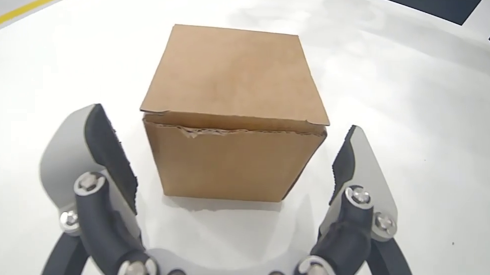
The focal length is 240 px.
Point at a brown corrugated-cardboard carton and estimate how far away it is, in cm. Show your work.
Position in the image: (235, 119)
Edges: (141, 107), (328, 120)
Size in pixels = √((328 - 141)² + (120 - 107)²) = 187 px
Physical size ≈ 7.7 cm
Depth = focal length · physical size / size in pixels = 240 · 7.7 / 187 = 9.9 cm
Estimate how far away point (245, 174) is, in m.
0.13
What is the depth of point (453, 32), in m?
0.36
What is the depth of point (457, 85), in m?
0.27
